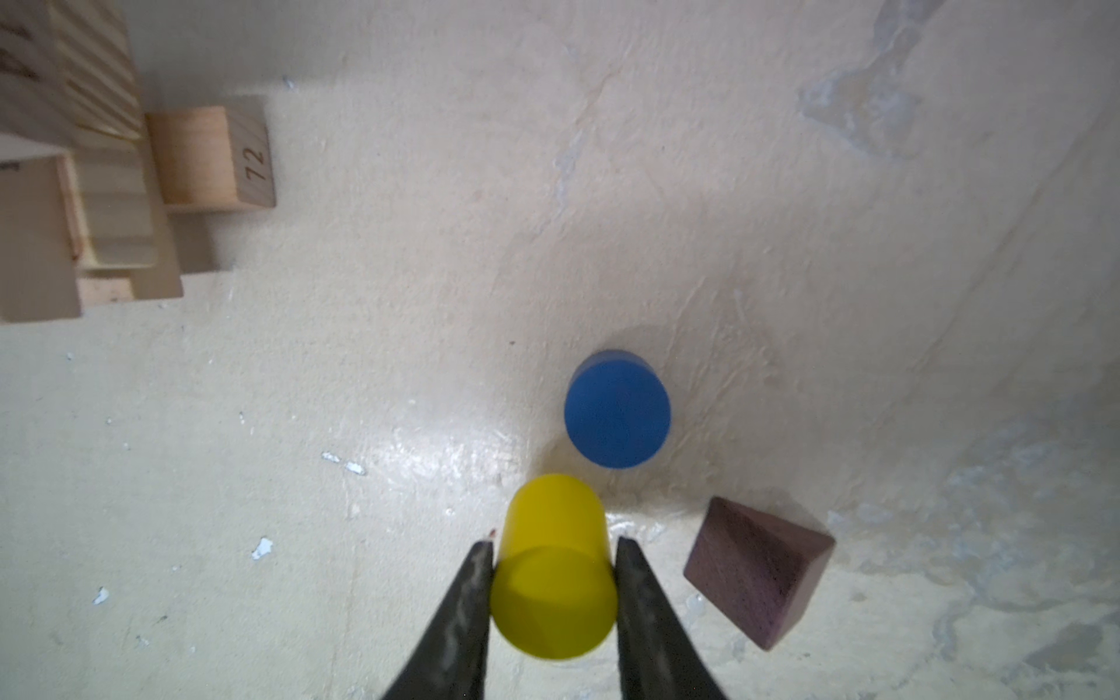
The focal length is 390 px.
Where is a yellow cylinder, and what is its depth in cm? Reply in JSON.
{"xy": [554, 596], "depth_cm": 8.7}
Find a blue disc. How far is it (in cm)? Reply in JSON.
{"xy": [616, 406], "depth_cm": 11.0}
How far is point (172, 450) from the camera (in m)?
0.15
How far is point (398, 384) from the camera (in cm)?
13.3
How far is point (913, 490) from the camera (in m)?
0.12
